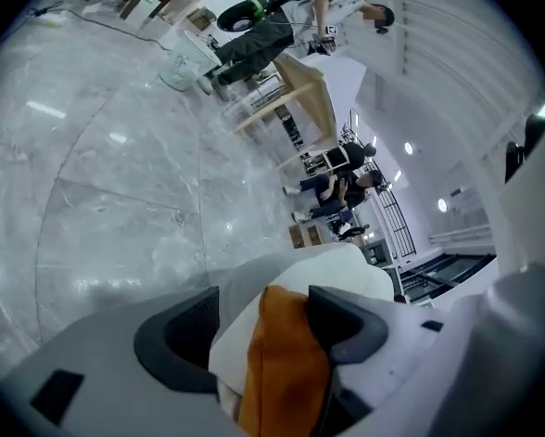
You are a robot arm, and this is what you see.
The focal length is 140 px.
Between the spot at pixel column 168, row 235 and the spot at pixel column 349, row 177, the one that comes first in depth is the spot at pixel column 168, row 235.
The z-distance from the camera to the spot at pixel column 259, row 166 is forty-six inches.
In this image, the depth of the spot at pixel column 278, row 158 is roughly eighty-six inches.
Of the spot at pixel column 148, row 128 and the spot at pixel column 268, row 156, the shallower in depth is the spot at pixel column 148, row 128.
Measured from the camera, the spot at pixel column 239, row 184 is twenty-nine inches away.
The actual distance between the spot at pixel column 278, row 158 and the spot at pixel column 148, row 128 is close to eighty-one inches.
